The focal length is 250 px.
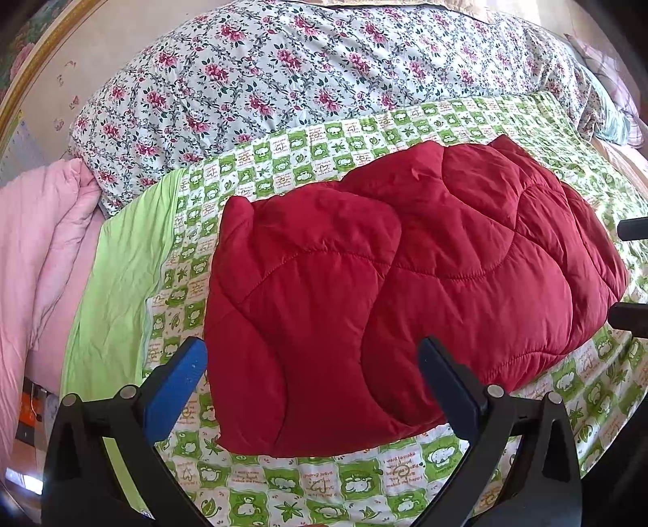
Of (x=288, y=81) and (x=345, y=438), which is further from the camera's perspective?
(x=288, y=81)

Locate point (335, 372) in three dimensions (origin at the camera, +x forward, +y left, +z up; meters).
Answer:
(0.164, -0.017, -0.076)

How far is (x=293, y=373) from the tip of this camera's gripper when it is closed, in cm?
6.4

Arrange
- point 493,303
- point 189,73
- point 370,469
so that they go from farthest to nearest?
point 189,73, point 370,469, point 493,303

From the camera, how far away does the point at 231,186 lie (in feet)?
1.588

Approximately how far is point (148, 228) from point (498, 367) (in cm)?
63.9

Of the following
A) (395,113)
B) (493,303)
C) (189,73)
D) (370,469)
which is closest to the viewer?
(493,303)

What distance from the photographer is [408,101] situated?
46.2 cm

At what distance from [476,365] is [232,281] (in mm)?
221

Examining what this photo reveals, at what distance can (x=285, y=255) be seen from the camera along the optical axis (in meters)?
0.229

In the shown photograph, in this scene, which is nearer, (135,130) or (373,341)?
(373,341)

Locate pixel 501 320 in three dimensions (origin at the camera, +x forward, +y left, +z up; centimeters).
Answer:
(13.8, -13.6, -4.0)

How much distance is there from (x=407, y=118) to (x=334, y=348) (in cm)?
51.7

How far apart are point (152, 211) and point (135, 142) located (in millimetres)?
175

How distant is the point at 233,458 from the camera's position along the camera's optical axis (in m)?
0.201

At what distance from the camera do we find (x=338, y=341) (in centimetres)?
17.2

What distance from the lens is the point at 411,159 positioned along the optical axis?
254mm

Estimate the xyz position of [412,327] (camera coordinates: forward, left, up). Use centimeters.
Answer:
(15.9, -6.9, -4.3)

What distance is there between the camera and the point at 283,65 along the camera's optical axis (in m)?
0.377

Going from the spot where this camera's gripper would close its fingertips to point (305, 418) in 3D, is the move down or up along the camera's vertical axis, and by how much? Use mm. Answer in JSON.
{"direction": "down", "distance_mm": 78}

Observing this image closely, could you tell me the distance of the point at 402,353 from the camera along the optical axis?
154 millimetres

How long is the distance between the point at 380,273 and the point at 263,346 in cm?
11.0

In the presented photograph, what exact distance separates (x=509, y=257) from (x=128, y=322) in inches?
21.39

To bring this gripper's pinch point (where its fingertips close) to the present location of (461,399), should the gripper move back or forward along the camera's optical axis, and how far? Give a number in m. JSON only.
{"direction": "back", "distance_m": 0.067}

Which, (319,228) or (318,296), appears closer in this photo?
(318,296)

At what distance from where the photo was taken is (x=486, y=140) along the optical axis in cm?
38.4

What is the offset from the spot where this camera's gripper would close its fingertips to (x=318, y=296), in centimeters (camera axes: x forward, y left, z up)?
(6.4, -0.6, 1.1)
